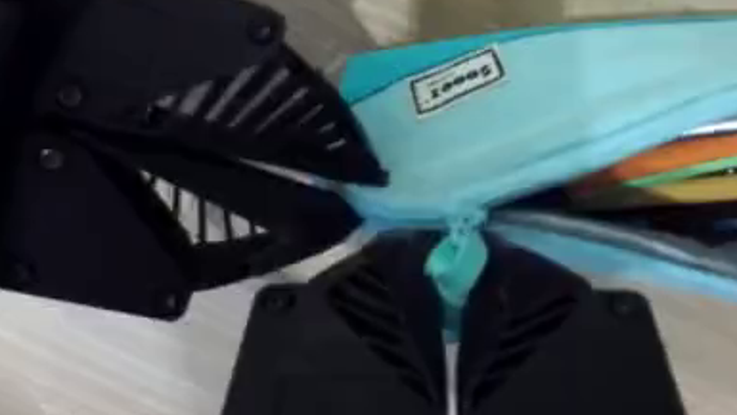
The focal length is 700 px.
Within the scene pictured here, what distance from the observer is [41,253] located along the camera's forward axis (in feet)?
0.579

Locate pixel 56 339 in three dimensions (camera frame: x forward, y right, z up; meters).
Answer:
(0.334, -0.139, -0.059)

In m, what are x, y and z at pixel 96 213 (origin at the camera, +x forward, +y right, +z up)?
(0.174, -0.064, -0.001)

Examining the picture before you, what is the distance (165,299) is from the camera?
189 mm

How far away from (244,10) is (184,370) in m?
0.214

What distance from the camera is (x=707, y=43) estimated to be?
0.209 meters

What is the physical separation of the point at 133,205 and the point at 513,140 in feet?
0.354

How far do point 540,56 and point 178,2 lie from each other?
11.3 centimetres

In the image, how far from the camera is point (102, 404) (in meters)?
0.344

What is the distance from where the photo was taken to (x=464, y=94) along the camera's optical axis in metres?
0.223

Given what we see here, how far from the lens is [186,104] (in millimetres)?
175

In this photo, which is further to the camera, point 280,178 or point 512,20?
point 512,20

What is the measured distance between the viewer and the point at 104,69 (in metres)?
0.164

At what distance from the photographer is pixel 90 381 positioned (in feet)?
1.116

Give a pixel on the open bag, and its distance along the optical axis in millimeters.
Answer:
(690, 77), 201 millimeters

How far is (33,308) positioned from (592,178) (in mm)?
249

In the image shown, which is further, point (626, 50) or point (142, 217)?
point (626, 50)

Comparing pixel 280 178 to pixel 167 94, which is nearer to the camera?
pixel 167 94

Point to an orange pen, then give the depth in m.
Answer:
(726, 148), 0.247 m
